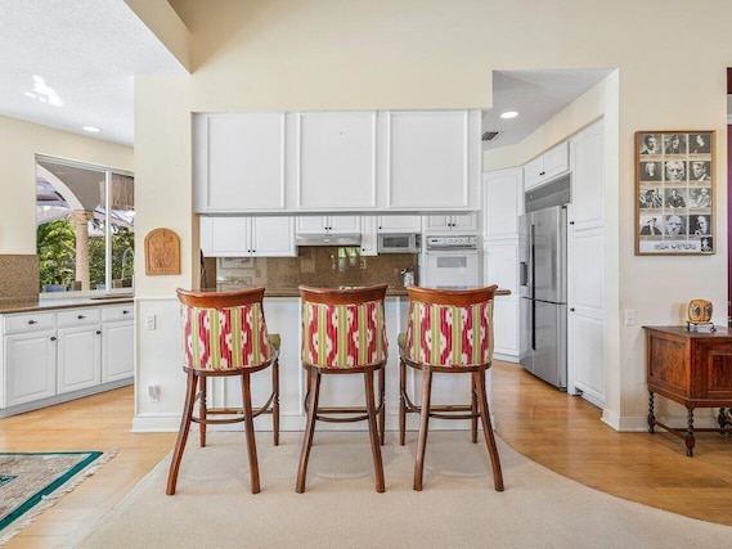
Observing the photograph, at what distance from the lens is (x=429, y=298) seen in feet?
7.29

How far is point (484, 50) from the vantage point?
3.04m

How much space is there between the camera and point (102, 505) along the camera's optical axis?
2.05 meters

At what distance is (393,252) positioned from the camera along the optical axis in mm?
4954

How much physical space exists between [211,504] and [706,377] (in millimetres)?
3038

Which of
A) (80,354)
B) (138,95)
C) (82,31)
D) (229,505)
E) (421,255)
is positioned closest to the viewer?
(229,505)

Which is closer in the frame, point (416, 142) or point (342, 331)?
point (342, 331)

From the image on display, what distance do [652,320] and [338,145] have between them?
2.65 metres

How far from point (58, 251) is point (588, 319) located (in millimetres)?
5322

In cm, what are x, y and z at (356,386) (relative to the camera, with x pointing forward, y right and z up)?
(301, -7, -82)

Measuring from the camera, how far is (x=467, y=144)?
122 inches

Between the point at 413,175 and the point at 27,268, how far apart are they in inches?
152

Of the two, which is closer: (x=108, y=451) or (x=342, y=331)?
(x=342, y=331)

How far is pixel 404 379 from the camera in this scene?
8.72 feet

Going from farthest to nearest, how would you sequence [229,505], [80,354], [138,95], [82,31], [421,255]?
[421,255]
[80,354]
[138,95]
[82,31]
[229,505]

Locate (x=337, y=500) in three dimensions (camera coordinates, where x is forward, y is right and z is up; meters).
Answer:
(2.10, -0.15, -1.16)

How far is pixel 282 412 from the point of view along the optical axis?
2.98 metres

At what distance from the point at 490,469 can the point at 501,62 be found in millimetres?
2780

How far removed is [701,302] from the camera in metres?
2.89

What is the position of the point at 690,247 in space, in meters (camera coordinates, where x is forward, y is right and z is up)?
(3.06, 2.33, 0.19)

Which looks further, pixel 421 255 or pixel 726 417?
pixel 421 255

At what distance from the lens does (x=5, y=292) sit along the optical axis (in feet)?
12.4

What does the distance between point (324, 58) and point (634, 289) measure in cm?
285
